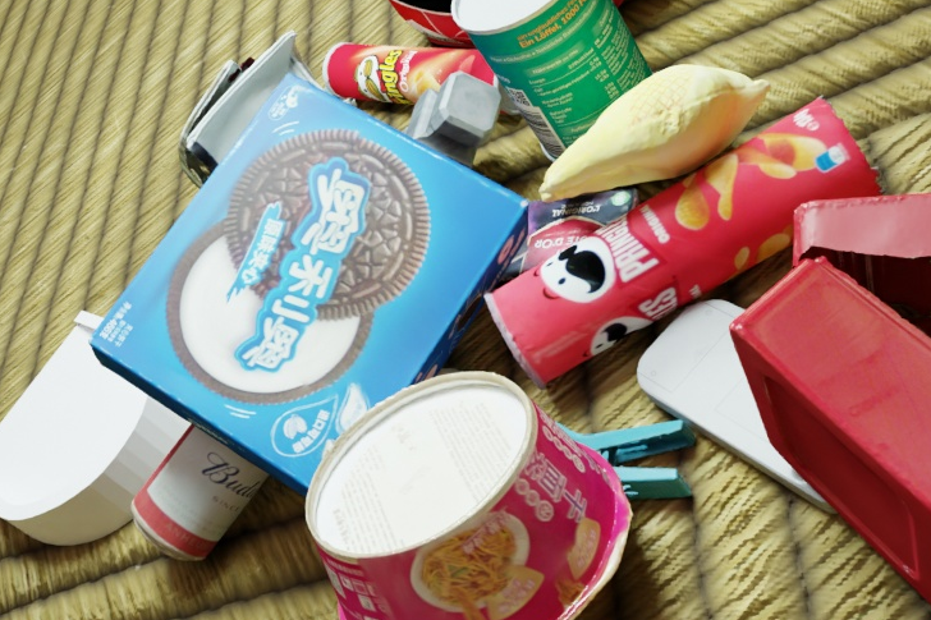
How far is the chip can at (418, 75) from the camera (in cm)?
101.1
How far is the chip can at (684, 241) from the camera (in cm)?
72.2
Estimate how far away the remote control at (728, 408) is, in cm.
65.4
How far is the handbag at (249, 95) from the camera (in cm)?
99.7
